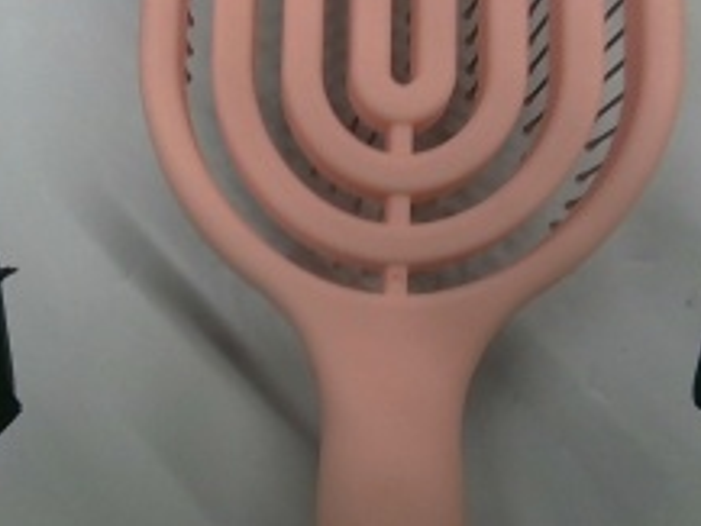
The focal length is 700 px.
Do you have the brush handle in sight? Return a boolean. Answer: True
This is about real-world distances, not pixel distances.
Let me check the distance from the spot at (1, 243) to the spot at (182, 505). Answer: Approx. 57 millimetres.
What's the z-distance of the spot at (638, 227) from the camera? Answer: Approx. 130 millimetres.
